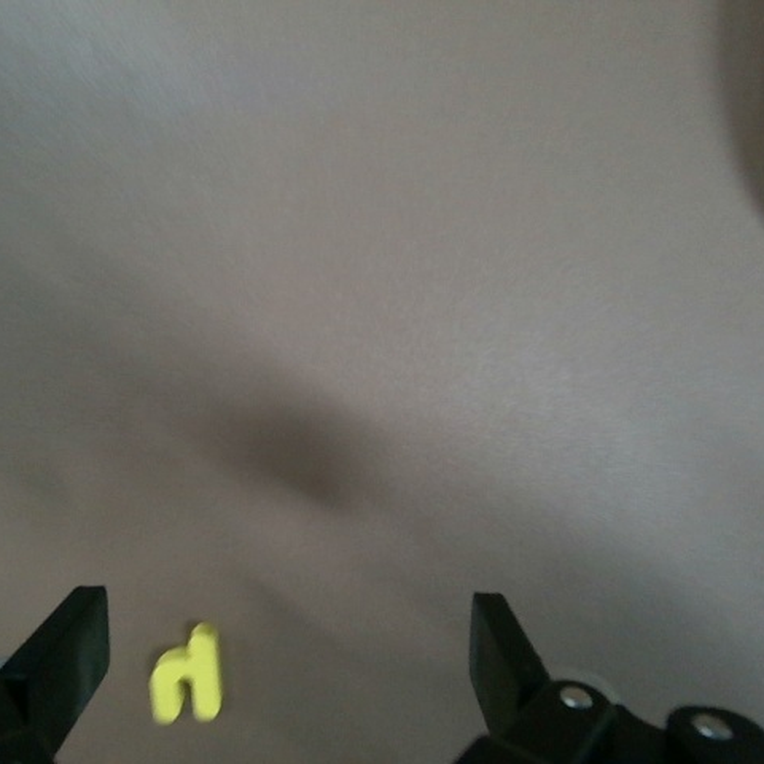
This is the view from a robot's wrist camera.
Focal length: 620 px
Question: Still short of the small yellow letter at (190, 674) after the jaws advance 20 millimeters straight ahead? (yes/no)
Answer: Yes.

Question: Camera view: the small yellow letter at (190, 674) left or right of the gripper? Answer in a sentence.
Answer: To line up with the small yellow letter at (190, 674), the gripper must shift left.

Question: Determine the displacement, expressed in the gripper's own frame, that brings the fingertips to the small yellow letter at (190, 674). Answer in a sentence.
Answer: Using the gripper's own axes, the move from the fingertips to the small yellow letter at (190, 674) is 40 millimeters left, 45 millimeters down and 52 millimeters forward.

